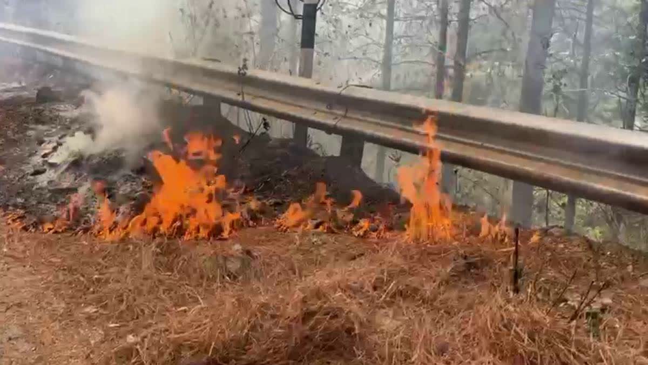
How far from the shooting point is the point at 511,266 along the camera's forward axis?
3.32 metres

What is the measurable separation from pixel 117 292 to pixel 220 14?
9738 millimetres

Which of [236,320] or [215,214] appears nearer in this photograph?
[236,320]

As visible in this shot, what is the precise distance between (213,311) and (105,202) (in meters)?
1.92

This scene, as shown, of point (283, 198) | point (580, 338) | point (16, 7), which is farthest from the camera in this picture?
point (16, 7)

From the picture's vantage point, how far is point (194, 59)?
20.7 ft

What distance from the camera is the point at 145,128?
19.0 ft

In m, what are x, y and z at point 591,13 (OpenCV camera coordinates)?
(5.93, -3.73, 14.66)

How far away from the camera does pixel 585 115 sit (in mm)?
15023

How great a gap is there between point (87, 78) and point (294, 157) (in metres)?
3.93

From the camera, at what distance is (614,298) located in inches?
121

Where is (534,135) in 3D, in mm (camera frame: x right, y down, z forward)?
(1198, -265, 3768)

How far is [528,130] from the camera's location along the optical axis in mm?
3781

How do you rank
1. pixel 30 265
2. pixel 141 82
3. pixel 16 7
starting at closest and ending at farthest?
pixel 30 265 → pixel 141 82 → pixel 16 7

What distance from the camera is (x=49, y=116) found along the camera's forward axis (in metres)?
6.70

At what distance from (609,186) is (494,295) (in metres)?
0.97

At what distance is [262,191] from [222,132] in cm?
106

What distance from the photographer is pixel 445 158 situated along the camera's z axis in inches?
166

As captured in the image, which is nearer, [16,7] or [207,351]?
[207,351]

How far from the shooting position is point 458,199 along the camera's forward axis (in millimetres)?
7930

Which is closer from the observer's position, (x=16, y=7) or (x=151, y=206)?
(x=151, y=206)

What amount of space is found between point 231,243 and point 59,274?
3.15 feet

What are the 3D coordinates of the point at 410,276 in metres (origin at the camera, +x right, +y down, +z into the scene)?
(0.43, 0.47, 3.30)
